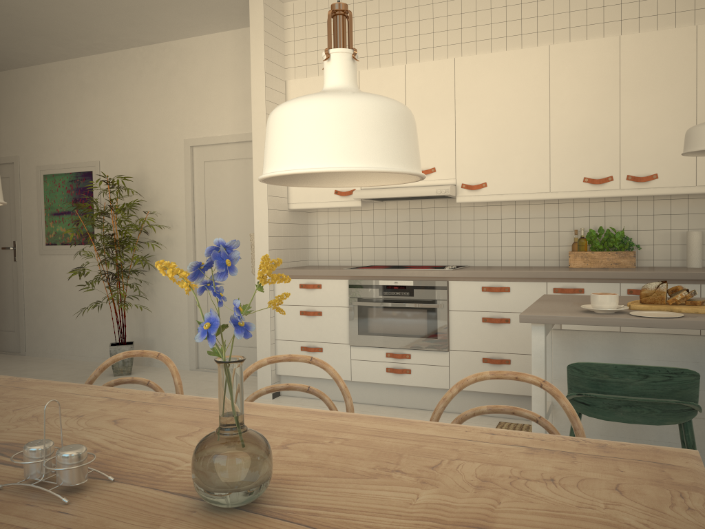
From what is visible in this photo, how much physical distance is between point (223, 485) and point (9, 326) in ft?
21.3

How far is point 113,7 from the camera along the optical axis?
4580 mm

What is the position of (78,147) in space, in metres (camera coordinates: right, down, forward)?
(-2.62, -1.07, 5.84)

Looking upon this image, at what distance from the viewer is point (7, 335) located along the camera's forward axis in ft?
20.9

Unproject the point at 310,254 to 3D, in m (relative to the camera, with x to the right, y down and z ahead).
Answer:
(-0.34, -0.04, 4.89)

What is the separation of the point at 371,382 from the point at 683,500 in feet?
11.0

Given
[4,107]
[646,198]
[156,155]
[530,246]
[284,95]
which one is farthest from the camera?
[4,107]

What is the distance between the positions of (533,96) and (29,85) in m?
4.93

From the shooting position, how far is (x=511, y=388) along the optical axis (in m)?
3.75

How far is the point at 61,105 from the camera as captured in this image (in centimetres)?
591

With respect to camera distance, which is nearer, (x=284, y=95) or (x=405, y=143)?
(x=405, y=143)

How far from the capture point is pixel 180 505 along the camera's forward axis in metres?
0.89

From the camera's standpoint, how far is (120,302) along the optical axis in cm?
533

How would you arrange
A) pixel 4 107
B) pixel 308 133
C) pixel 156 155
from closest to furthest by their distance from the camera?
pixel 308 133 < pixel 156 155 < pixel 4 107

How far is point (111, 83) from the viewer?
565 cm

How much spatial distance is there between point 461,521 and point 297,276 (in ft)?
11.6

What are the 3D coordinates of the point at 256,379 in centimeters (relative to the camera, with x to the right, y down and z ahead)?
(-79, 98, 500)

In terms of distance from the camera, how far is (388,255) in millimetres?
4629

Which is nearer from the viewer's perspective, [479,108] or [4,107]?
[479,108]

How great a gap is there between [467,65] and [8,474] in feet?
12.0

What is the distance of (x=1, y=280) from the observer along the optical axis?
21.0 ft

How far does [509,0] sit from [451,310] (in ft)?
6.59

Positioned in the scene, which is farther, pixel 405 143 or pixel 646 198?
pixel 646 198
